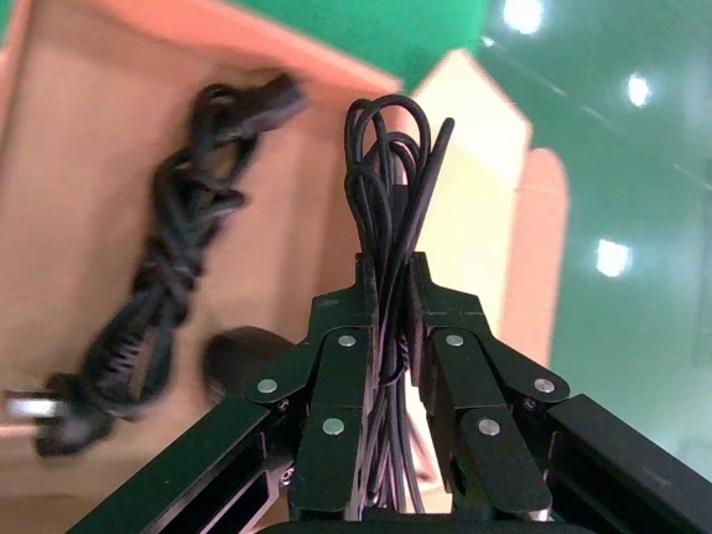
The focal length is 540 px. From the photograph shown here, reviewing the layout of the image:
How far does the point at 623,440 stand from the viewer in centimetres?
8.7

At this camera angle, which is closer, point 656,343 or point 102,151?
point 102,151

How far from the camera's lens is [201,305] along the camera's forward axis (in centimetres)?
27.4

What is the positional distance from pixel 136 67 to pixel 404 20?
0.18 meters

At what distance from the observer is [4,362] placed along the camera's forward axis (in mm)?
228

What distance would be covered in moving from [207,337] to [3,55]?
0.488 ft

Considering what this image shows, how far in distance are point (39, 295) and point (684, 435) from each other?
0.64 m

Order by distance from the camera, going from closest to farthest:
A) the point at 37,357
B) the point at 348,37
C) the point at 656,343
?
1. the point at 37,357
2. the point at 348,37
3. the point at 656,343

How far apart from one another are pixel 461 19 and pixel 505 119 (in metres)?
0.08

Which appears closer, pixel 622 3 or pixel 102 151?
pixel 102 151

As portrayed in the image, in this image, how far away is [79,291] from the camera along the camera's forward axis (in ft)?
0.80

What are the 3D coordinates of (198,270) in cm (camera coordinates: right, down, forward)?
(-7.8, 0.2, 26.9)

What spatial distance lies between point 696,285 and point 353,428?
651mm

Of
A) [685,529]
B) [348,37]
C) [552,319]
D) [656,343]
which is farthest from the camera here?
[656,343]

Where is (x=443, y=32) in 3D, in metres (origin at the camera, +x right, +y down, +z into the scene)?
(0.061, -0.162, 0.373)

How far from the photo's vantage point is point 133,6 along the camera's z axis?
0.781 ft

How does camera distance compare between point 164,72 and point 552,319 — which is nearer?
point 164,72

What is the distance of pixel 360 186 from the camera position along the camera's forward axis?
0.15 metres

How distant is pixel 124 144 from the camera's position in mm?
254

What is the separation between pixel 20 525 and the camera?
21.5 cm

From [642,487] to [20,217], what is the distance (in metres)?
0.25

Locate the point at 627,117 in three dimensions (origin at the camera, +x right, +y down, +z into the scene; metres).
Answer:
(0.260, -0.144, 0.513)

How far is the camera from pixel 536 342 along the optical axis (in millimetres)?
429
